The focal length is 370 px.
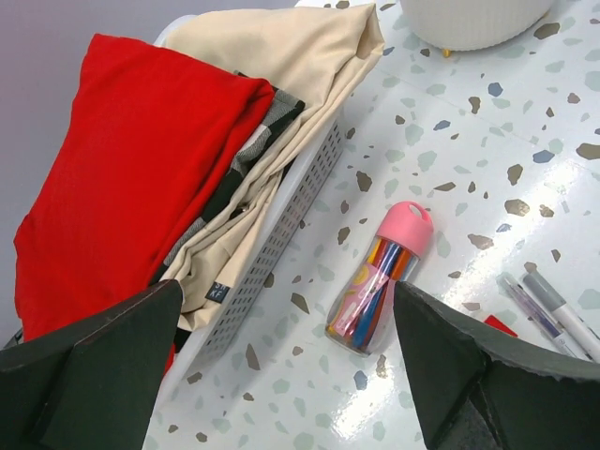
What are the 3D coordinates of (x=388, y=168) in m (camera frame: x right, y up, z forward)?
(0.082, 0.059, 0.364)

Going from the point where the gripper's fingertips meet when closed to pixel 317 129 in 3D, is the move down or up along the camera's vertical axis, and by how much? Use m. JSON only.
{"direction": "up", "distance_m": 0.096}

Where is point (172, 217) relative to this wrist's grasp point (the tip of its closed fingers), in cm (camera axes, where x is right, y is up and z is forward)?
(-8.4, 3.1, 10.2)

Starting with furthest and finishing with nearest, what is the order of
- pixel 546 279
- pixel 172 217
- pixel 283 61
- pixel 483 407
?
1. pixel 283 61
2. pixel 546 279
3. pixel 172 217
4. pixel 483 407

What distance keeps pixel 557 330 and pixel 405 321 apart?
0.21 m

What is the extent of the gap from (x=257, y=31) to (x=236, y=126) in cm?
12.4

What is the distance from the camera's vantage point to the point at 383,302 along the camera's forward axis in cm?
28.9

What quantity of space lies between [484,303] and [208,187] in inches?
9.14

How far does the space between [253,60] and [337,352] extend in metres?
0.27

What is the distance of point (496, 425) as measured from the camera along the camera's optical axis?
0.07 metres

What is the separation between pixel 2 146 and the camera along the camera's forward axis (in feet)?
1.30

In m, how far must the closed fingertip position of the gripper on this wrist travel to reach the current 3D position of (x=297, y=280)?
0.22

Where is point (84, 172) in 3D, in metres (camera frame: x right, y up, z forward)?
(-0.193, 0.048, 0.315)

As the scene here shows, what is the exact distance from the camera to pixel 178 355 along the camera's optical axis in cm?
27.2

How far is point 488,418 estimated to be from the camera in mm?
73

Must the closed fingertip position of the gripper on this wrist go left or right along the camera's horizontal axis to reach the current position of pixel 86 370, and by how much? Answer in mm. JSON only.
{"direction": "left", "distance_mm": 42}

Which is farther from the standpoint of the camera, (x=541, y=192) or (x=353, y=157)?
(x=353, y=157)

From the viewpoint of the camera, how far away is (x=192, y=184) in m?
0.25

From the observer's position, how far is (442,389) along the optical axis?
0.10m

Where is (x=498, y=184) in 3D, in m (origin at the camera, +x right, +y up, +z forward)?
(0.167, 0.038, 0.316)

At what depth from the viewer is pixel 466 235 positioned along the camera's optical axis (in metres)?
0.31

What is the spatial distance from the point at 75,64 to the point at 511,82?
17.72 inches

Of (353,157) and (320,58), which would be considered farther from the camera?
(353,157)

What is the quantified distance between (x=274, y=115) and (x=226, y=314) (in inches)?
6.71

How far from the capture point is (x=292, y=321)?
1.174ft

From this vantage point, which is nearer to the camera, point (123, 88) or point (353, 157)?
point (123, 88)

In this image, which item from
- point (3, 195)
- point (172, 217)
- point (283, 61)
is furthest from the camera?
point (3, 195)
